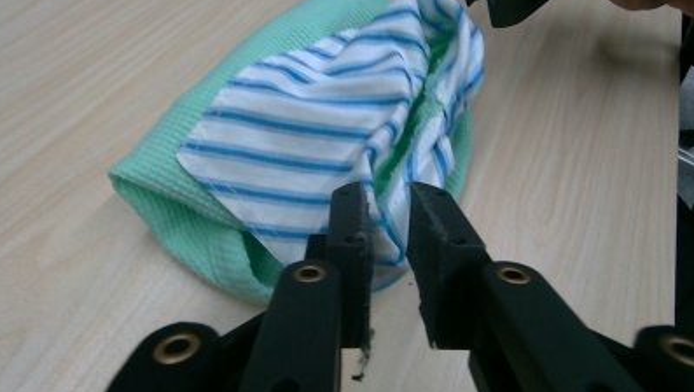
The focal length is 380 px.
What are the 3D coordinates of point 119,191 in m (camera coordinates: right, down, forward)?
(-0.086, -0.002, 0.144)

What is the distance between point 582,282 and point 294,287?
16.5 centimetres

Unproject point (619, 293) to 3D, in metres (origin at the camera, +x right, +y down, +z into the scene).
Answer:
(0.130, 0.046, 0.177)

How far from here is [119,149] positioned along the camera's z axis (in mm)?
175

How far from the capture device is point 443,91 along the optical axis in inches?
6.09

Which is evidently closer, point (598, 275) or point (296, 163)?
point (296, 163)

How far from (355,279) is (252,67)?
0.108 meters

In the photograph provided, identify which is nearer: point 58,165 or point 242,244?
point 242,244

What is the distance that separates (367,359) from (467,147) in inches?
4.49

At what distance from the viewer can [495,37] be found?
0.257m

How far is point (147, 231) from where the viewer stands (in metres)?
0.159

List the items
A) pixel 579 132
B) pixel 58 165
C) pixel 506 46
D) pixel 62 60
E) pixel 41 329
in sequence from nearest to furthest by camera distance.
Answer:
pixel 41 329 < pixel 58 165 < pixel 62 60 < pixel 579 132 < pixel 506 46

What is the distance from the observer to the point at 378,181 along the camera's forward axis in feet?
0.435

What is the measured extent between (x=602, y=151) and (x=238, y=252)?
0.213m

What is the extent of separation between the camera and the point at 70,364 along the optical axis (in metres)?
0.134

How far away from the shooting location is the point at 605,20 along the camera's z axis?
0.945 ft

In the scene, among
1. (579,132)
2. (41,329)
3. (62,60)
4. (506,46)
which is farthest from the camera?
(506,46)

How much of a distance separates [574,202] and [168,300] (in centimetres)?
20.0

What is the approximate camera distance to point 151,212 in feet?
0.486

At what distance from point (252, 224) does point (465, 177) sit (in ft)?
0.378

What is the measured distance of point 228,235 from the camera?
0.147 meters

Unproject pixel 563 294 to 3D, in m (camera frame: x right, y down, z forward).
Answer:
(0.100, 0.046, 0.173)

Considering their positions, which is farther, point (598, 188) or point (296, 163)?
point (598, 188)
